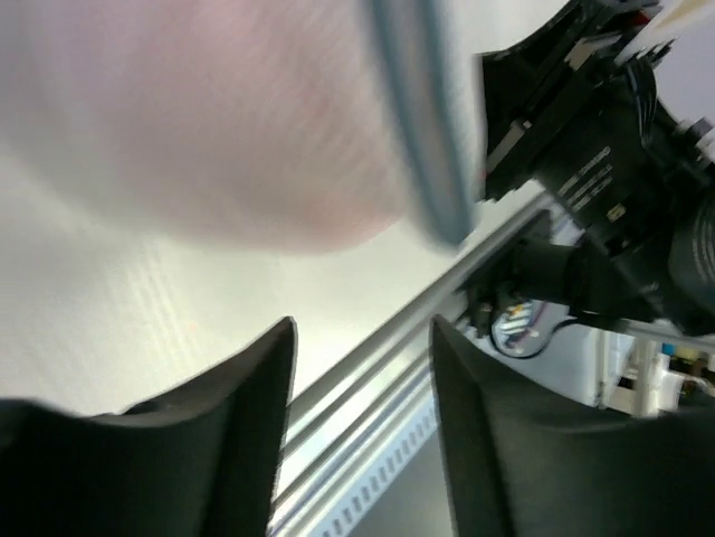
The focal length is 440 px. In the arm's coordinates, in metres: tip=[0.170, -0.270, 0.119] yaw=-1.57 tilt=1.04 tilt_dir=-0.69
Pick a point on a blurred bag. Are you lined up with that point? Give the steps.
Blurred bag: at (222, 124)
Spot straight below the gripper: (203, 285)
Error right in the picture: about 0.013 m
Error up in the picture: about 0.081 m
Picture right, in the arm's axes = (cos(yaw), sin(yaw)) = (cos(-1.57), sin(-1.57)) = (0.001, -1.000)
Picture up, in the arm's axes = (-sin(yaw), cos(yaw)) = (1.000, 0.001)
Move = error right * picture right + error up * picture up = 0.013 * (0.001, -1.000) + 0.081 * (1.000, 0.001) = (0.081, -0.013) m
Target = tip + move = (0.170, -0.270) + (0.081, -0.013) = (0.251, -0.283) m
Length of the move = sqrt(0.081^2 + (-0.013)^2) = 0.082 m
Lined up (within 0.02 m)? 0.082 >= 0.02, so no
